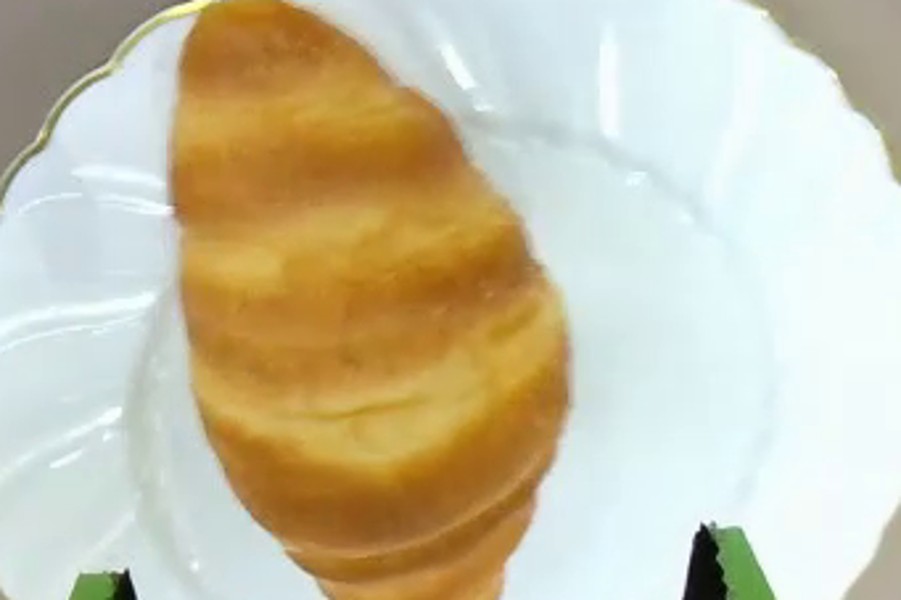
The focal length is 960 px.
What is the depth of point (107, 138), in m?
0.174
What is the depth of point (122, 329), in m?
0.194
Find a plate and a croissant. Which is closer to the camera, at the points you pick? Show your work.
Plate: pixel (720, 218), depth ≈ 18.7 cm
Croissant: pixel (379, 344), depth ≈ 15.0 cm
Depths: 15.0 < 18.7
Closer: croissant
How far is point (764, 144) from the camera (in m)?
0.179
